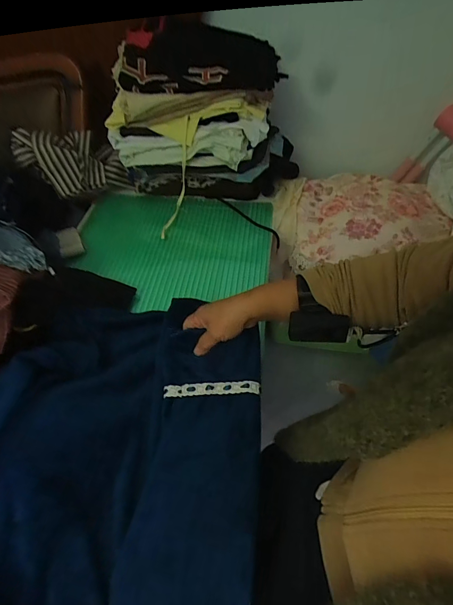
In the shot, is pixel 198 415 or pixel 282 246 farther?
pixel 282 246

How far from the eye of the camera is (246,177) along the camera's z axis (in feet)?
2.363

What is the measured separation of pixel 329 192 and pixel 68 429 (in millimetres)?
714

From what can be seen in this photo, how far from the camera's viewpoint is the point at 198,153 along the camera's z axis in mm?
685

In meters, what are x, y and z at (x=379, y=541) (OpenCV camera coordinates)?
(0.104, 0.163, 0.232)

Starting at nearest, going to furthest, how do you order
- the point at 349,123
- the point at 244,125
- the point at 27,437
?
the point at 27,437
the point at 244,125
the point at 349,123

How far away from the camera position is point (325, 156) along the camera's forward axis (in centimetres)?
101.7

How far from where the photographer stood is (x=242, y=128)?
635 mm

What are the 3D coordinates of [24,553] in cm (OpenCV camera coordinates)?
(-21.4, 26.5, 36.1)

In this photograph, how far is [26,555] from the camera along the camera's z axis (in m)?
0.360

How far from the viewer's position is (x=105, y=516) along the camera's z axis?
38.9cm

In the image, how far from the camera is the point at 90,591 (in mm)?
350

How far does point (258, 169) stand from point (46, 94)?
17.42 inches

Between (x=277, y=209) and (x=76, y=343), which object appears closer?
(x=76, y=343)

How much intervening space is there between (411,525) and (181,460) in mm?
272

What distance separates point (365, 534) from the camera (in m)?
0.248

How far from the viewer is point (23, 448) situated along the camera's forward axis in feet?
1.328

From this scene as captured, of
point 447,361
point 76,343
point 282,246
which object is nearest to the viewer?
point 447,361

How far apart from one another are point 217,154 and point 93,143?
0.940ft

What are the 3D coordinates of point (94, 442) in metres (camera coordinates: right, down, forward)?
(-0.167, 0.177, 0.430)

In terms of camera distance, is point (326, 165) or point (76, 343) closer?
point (76, 343)

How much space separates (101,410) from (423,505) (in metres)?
0.377

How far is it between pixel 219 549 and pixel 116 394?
0.225 meters
